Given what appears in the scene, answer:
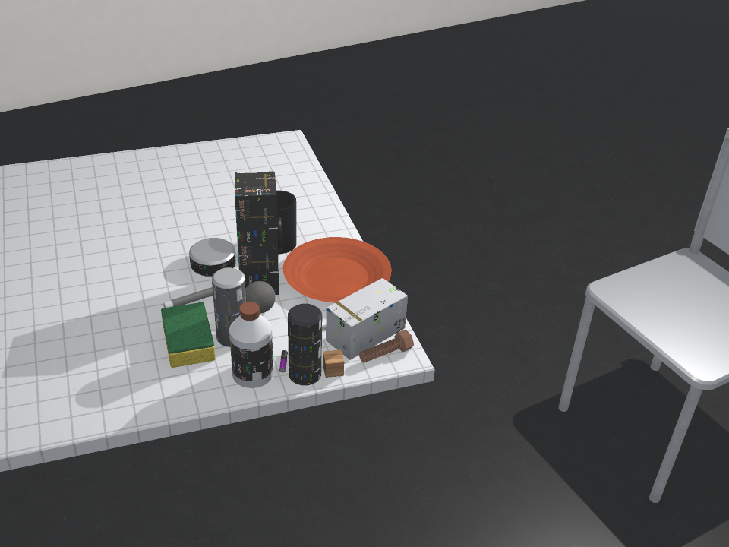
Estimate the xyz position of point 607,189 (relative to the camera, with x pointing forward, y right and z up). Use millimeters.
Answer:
(3642, 1015, 350)

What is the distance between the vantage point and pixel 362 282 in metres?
1.620

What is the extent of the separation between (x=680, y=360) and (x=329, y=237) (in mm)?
990

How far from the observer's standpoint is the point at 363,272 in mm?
1644

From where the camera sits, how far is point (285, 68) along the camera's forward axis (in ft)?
14.592

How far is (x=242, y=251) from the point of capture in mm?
1517

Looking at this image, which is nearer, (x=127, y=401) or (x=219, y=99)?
(x=127, y=401)

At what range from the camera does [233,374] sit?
55.26 inches

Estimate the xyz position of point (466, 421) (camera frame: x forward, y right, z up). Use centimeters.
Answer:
(257.2, 30.1, -43.5)

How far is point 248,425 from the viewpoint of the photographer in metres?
2.525

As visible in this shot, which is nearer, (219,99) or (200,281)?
(200,281)

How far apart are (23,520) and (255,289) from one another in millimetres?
1167

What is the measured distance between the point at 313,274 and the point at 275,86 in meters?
2.828

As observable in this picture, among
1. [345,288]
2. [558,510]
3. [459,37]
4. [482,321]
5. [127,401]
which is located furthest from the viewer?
[459,37]

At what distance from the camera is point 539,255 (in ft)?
10.657

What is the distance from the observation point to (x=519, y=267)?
125.31 inches

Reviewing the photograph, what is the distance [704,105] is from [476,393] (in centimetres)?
243.4
